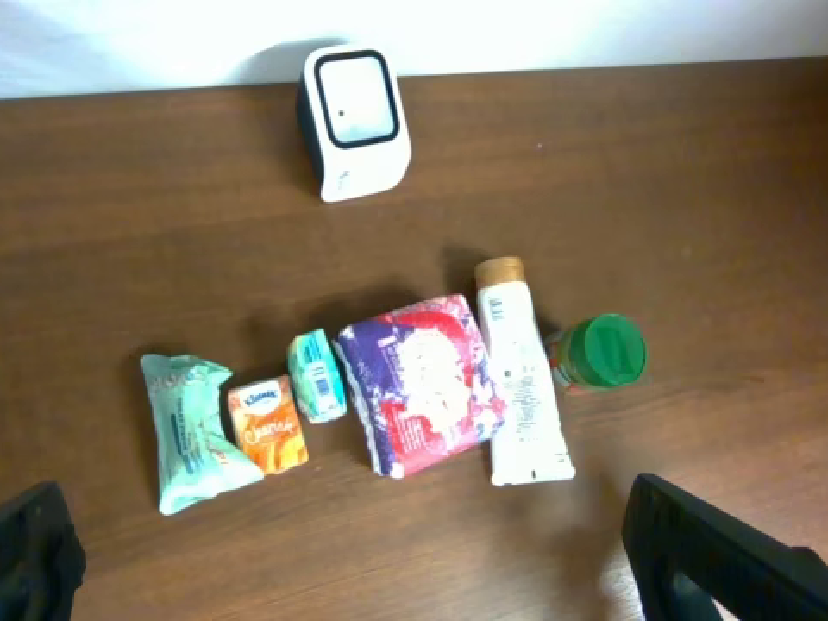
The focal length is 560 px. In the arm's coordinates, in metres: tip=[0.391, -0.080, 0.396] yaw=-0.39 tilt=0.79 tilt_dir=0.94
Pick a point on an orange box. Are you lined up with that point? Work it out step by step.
Orange box: at (259, 402)
Where the gripper would land if lowered vertically: (234, 490)
Offset right in the picture ≈ 0.015 m
Offset up in the picture ≈ 0.071 m
Picture right, in the arm's axes = (cos(yaw), sin(yaw)) = (cos(-0.39), sin(-0.39)) = (0.925, -0.380)
Picture up, in the arm's axes = (-sin(yaw), cos(yaw)) = (0.380, 0.925)
Move = offset right × picture right + offset up × picture up = 0.015 × (0.925, -0.380) + 0.071 × (0.380, 0.925) = (0.041, 0.060) m
New position = tip + move = (0.391, -0.080) + (0.041, 0.060) = (0.432, -0.020) m
Length of the move = √(0.041² + 0.060²) = 0.073 m
Lined up (within 0.02 m)? 0.073 ≥ 0.02, so no
